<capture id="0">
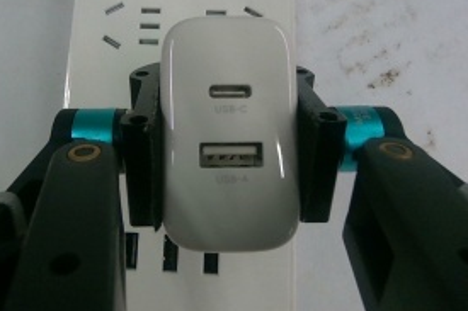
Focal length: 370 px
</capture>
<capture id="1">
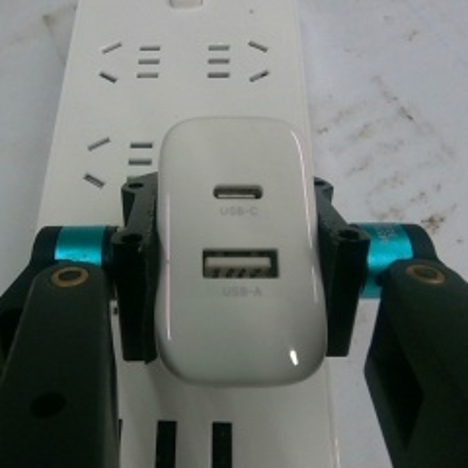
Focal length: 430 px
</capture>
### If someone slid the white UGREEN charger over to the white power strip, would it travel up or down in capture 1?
up

